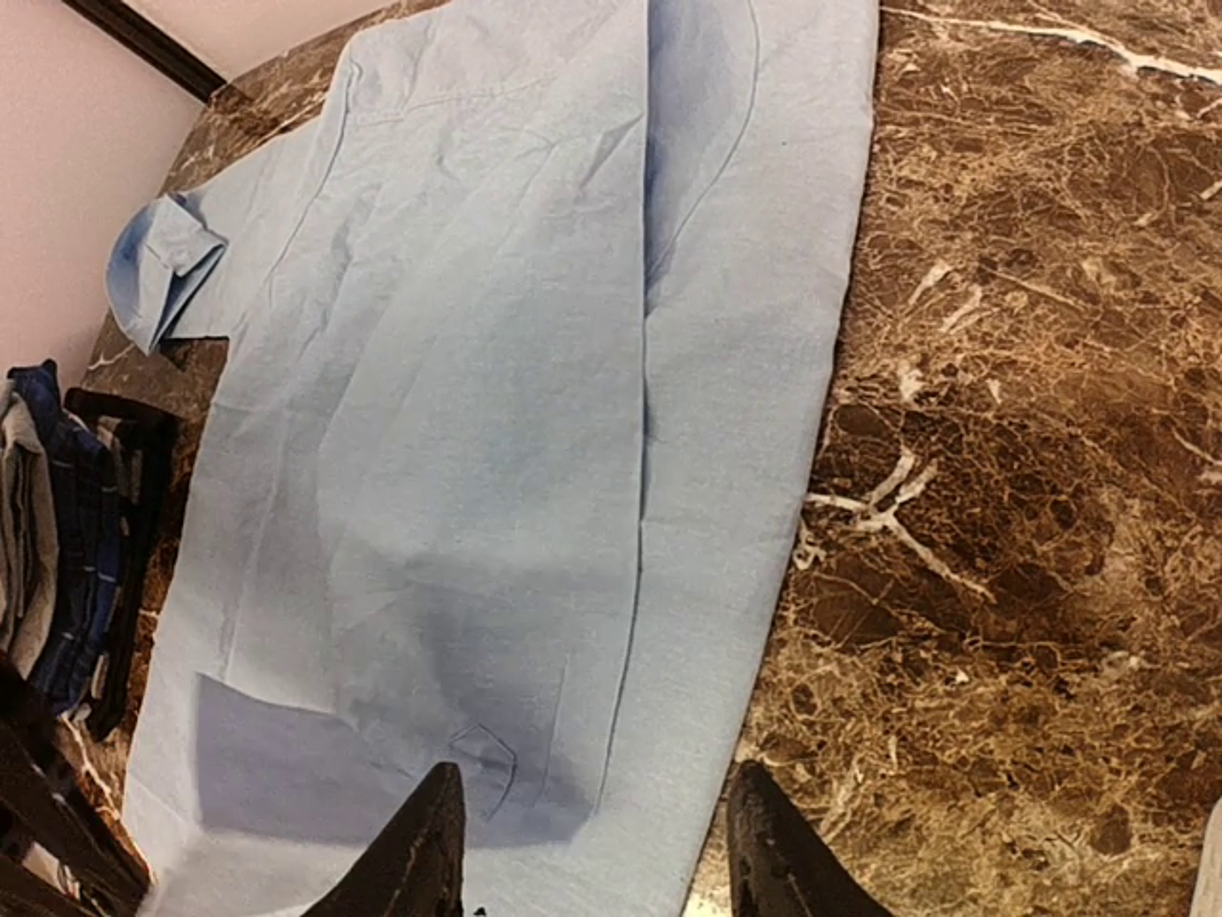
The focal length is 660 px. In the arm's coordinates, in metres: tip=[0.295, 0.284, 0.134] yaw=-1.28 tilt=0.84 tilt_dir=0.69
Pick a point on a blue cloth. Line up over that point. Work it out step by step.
Blue cloth: pixel (83, 467)
Where the gripper would land: (744, 723)
Offset right in the picture ~ -0.383 m
Offset up in the picture ~ 0.118 m
Picture right, in the arm's axes = (cos(yaw), sin(yaw)) = (cos(-1.28), sin(-1.28)) = (0.287, -0.958)
Picture up, in the arm's axes = (-sin(yaw), cos(yaw)) = (0.958, 0.287)
Move = offset right * picture right + offset up * picture up = -0.383 * (0.287, -0.958) + 0.118 * (0.958, 0.287) = (0.003, 0.401) m
New position = tip + move = (0.295, 0.284) + (0.003, 0.401) = (0.298, 0.685) m
Length of the move = sqrt(0.003**2 + 0.401**2) = 0.401 m
Already lined up (within 0.02 m)? 0.401 >= 0.02, so no
